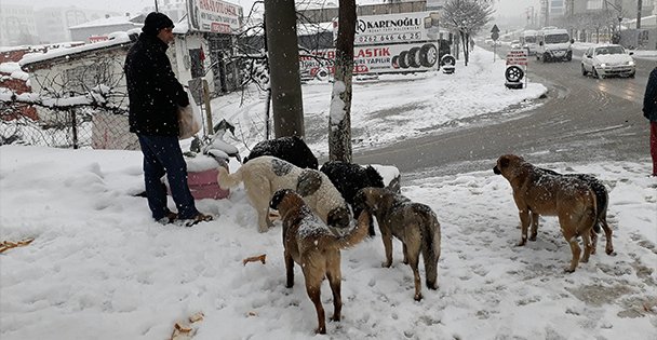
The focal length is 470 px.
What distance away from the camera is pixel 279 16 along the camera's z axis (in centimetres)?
624

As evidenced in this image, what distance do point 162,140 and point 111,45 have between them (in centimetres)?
1456

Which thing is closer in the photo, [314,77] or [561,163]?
[561,163]

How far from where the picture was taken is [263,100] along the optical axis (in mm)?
20359

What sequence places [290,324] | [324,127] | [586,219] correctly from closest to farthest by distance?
[290,324]
[586,219]
[324,127]

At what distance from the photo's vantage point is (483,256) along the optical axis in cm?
470

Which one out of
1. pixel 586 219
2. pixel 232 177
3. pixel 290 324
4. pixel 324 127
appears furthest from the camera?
pixel 324 127

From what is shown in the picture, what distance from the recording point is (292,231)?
3.67 meters

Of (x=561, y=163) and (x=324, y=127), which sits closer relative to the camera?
(x=561, y=163)

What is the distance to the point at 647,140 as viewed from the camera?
1007 cm

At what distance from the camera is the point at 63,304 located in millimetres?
3445

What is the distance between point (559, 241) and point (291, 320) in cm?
308

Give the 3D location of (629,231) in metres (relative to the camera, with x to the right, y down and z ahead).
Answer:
(3.25, 0.67, 5.11)

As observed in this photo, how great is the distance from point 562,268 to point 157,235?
3.78 meters

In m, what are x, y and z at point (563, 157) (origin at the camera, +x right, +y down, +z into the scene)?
(4.69, -0.26, 9.43)

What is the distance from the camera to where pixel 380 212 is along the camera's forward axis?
4.32 metres

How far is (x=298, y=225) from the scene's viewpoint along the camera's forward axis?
3.66 m

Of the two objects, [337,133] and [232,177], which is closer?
[232,177]

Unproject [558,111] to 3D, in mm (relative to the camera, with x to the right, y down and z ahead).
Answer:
(7254, -1843, 14938)

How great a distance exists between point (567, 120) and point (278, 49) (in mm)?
10312

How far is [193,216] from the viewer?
481 centimetres

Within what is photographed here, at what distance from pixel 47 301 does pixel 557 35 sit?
39951 mm

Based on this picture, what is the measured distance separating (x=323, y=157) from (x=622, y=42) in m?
49.4
